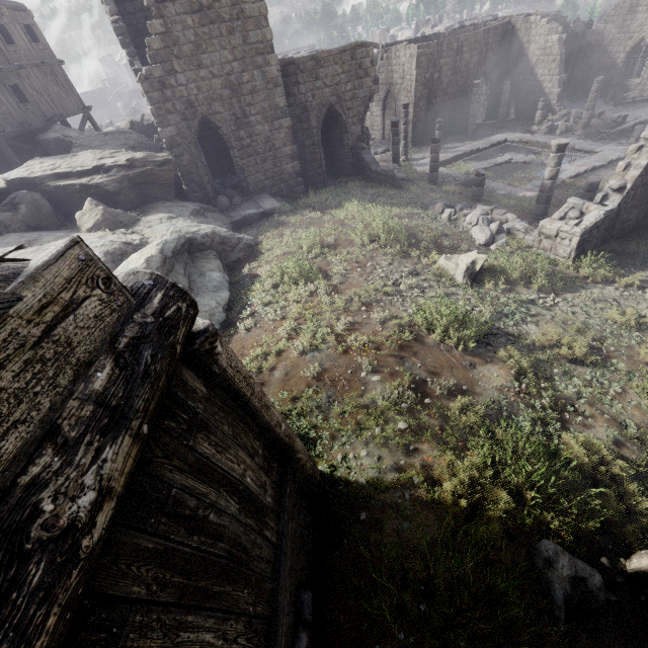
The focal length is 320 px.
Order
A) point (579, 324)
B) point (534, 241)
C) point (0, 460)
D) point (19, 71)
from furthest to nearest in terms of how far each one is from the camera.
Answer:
point (19, 71) > point (534, 241) > point (579, 324) > point (0, 460)

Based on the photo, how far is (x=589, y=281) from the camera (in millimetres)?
10039

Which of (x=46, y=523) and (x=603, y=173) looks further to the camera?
(x=603, y=173)

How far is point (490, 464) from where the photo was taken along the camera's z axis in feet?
16.4

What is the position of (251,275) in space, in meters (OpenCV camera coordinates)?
(-2.49, -1.65, 11.12)

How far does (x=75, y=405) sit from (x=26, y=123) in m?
28.2

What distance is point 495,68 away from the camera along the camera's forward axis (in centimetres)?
2848

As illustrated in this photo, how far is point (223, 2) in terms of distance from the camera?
12930 mm

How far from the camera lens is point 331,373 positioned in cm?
657

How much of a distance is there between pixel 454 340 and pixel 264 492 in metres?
5.54

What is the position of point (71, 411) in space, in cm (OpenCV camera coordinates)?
(-97, 34, 124)

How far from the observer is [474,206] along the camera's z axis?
1606 centimetres

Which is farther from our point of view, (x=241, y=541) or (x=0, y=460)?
(x=241, y=541)

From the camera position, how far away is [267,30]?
13.9 metres

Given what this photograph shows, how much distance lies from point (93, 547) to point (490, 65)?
1526 inches

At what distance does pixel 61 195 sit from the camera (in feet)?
44.4

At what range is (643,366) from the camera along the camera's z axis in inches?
279

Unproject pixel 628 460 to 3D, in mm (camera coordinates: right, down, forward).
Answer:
(4915, 2200, 5234)

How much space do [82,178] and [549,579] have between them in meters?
18.1

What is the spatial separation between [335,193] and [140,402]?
57.6ft

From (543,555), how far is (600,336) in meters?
6.25

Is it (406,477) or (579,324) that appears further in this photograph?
(579,324)

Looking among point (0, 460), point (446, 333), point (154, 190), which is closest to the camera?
point (0, 460)
